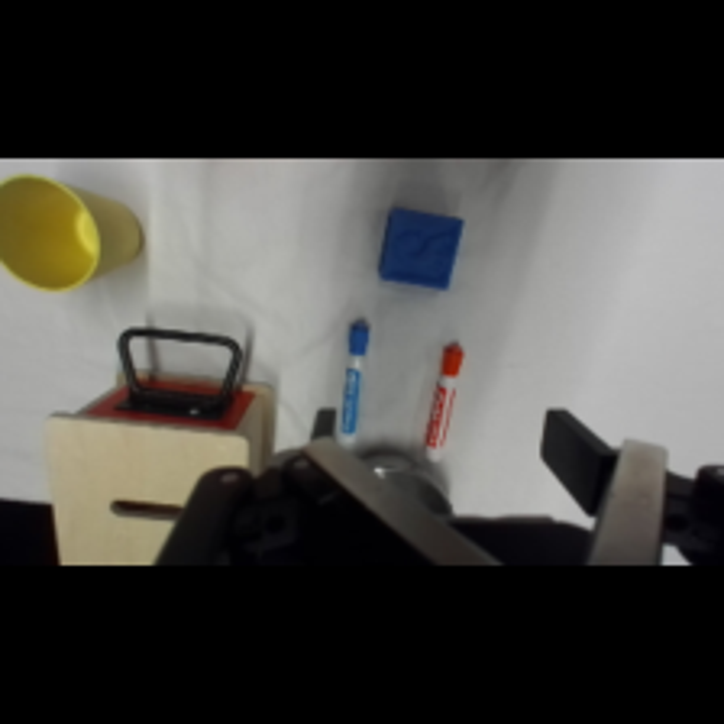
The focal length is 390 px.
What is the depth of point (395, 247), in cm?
29.9
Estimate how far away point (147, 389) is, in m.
0.333
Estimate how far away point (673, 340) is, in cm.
37.6
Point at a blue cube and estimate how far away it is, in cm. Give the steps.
Position in the image: (421, 250)
Opposite edges: (387, 243), (454, 255)
Apparent size = √((454 − 387)² + (255 − 243)²) = 68 px
Real size ≈ 5.3 cm
Distance from the camera = focal length × real size / apparent size = 390 × 5.3 / 68 = 30.4 cm
